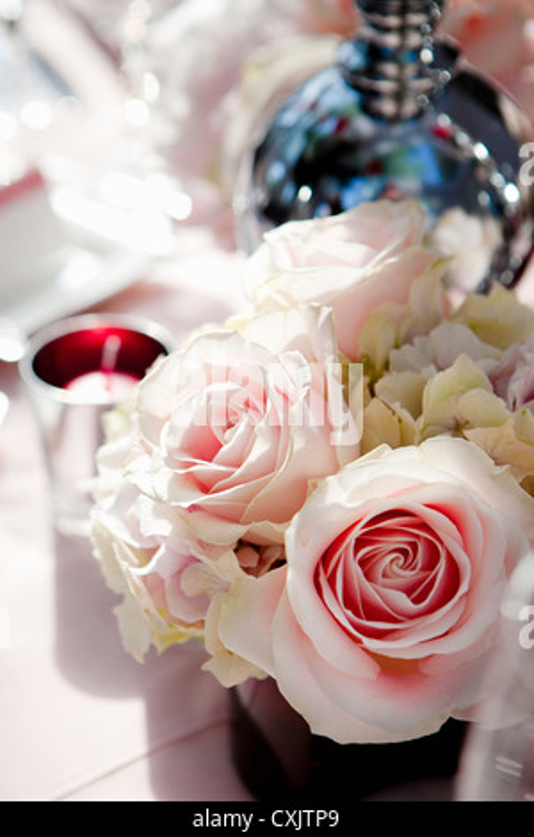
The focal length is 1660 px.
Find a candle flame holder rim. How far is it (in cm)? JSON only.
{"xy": [82, 328], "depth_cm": 63.4}
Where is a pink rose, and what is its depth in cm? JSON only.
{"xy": [241, 426], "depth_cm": 44.2}
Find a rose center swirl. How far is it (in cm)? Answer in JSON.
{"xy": [387, 574], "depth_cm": 44.2}
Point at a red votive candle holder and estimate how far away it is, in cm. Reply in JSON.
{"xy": [84, 396], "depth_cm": 60.6}
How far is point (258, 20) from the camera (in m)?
0.86
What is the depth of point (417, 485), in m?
0.43
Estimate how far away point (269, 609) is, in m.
0.44
